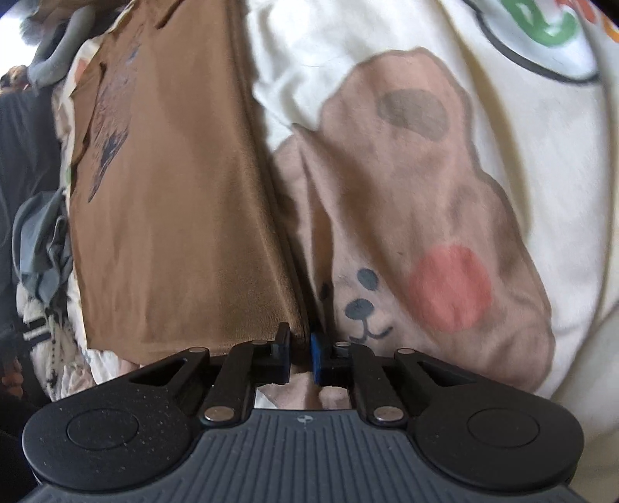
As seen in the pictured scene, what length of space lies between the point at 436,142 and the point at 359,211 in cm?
4.5

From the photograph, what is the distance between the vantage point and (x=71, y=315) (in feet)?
1.79

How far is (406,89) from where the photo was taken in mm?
101

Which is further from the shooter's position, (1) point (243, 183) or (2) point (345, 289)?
(1) point (243, 183)

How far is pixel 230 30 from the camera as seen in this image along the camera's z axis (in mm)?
155

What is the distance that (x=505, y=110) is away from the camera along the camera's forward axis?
0.07 meters

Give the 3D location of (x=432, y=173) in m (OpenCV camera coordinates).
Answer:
(0.049, -0.036, 0.104)

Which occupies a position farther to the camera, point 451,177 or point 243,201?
point 243,201

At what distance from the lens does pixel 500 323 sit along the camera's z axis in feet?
0.31

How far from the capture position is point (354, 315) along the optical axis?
0.448 feet

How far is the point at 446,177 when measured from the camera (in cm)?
9.9

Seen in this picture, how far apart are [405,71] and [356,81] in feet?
0.08

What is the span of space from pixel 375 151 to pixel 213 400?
11.1cm

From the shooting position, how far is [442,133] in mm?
96

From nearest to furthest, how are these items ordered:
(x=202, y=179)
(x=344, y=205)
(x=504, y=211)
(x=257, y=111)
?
(x=504, y=211) < (x=344, y=205) < (x=257, y=111) < (x=202, y=179)

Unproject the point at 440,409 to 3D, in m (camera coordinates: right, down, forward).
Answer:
(0.030, 0.033, 0.055)

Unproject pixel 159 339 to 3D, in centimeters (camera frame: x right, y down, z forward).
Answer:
(-14.3, 7.2, 24.5)

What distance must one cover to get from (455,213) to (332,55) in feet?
0.32

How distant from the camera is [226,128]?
16.6 cm

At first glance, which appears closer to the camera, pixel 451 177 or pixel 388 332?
pixel 451 177

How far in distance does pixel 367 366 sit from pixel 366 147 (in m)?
0.09

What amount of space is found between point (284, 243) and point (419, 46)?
0.382 feet

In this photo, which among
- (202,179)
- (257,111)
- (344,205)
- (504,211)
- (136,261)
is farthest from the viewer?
(136,261)
